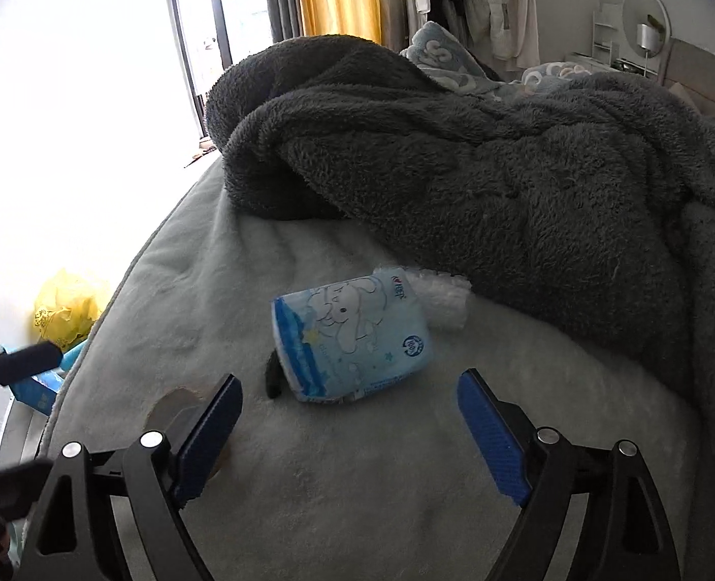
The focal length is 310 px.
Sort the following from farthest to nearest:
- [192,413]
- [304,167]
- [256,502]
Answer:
[304,167], [256,502], [192,413]

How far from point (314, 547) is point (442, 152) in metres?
0.248

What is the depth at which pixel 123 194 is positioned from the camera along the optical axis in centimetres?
117.2

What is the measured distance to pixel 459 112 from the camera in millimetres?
228

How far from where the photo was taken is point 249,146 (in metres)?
0.228

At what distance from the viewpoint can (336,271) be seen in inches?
9.22

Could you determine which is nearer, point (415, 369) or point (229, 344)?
point (415, 369)

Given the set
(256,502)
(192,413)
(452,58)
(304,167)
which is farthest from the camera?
(452,58)

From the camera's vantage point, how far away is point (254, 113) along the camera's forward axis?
0.217 meters

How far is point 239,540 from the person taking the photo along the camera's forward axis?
0.098 metres

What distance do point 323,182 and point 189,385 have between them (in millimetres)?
162

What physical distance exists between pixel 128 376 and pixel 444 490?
0.201 meters

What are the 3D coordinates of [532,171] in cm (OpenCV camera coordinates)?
(12.6, -8.4, 18.7)

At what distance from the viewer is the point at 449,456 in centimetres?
13.1

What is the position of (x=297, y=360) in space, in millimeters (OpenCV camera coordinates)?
(-29, 33, 145)

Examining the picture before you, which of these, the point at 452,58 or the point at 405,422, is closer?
the point at 405,422

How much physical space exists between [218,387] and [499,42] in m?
2.039

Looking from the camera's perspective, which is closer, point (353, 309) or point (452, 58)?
point (353, 309)

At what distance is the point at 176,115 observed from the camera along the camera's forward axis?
1.594 meters

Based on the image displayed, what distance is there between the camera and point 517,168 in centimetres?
19.2

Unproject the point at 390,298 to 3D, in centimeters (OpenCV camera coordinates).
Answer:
(1.7, 0.4, 16.2)

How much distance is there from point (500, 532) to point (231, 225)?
304 mm

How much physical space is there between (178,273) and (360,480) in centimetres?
22.4
